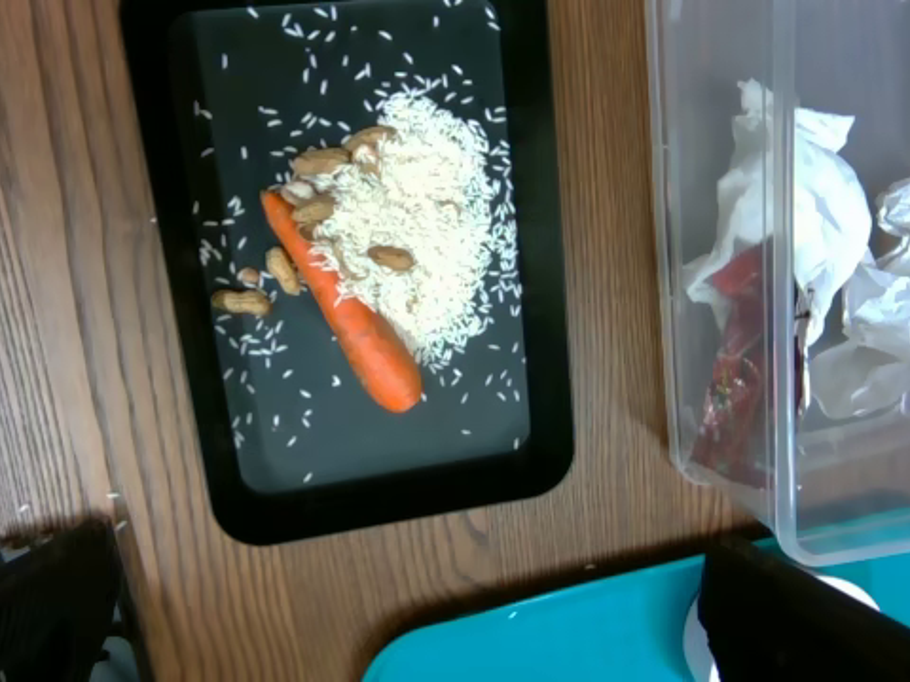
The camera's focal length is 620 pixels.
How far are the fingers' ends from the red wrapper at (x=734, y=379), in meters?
0.284 m from the fingertips.
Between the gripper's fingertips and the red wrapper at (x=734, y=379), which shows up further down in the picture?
In the picture, the gripper's fingertips appear further down.
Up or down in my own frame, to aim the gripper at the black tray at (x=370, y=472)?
Shift down.
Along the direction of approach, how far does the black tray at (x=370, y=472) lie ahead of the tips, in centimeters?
Around 20.7 cm to go.
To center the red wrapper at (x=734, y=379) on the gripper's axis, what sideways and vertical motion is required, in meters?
You'd move 0.169 m right and 0.087 m down.
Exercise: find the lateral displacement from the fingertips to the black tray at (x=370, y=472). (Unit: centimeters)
That's 2.3 cm left.
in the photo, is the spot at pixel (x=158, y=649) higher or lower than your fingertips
The spot at pixel (x=158, y=649) is lower in the photo.
